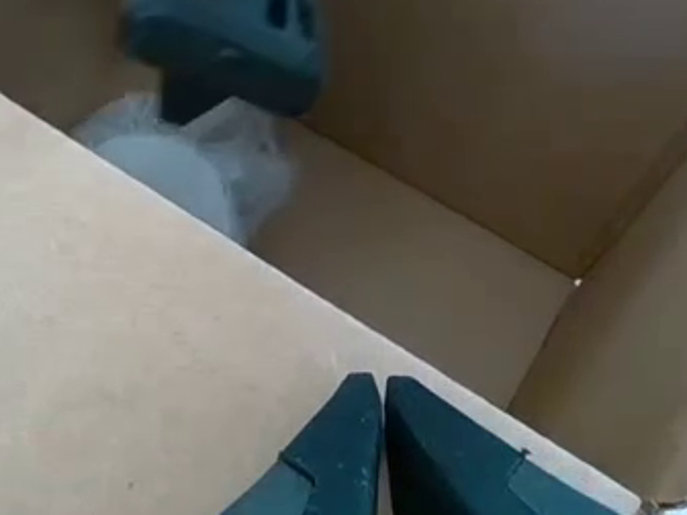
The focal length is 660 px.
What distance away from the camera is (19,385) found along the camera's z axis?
115 millimetres

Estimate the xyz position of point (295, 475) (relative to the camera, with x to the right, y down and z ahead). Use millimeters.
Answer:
(-5, 23, 68)

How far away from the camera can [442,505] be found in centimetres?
7.1

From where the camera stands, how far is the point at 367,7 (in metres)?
0.316

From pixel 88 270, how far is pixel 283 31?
0.278 ft

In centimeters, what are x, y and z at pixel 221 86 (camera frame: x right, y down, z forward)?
(-3.3, -4.5, 17.9)

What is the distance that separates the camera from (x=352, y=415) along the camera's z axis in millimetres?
85

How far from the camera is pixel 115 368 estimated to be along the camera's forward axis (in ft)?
0.387

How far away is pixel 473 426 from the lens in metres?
0.083

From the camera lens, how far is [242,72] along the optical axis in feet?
0.576

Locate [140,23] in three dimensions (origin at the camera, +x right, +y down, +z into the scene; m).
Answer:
(-0.050, -0.057, 0.164)

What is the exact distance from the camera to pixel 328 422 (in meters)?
0.084

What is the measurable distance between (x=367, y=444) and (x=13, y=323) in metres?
0.078

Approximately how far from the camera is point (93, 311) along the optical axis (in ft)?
0.402
